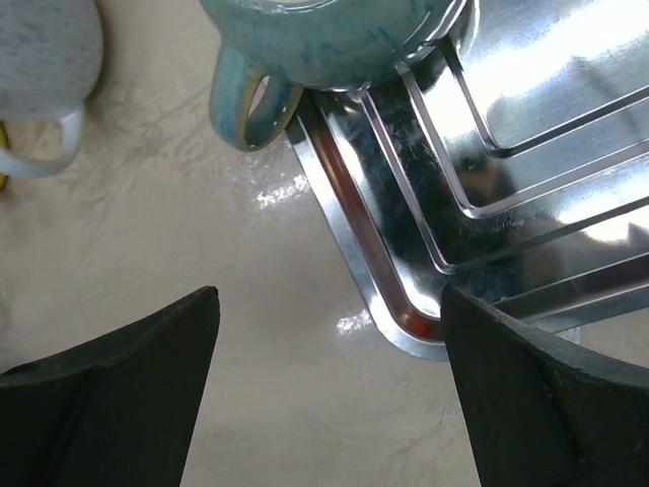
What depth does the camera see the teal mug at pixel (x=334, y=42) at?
12.4 cm
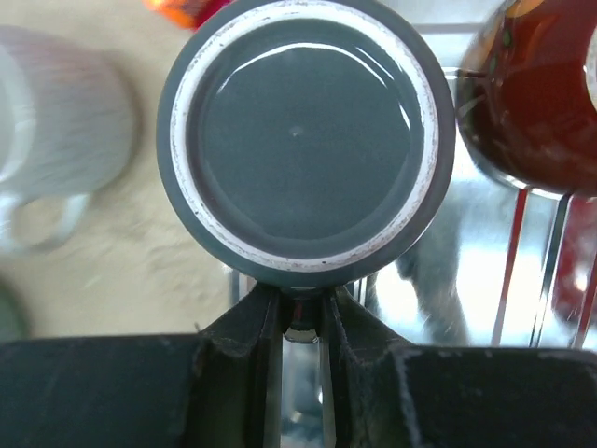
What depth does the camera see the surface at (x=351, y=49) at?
9.4 cm
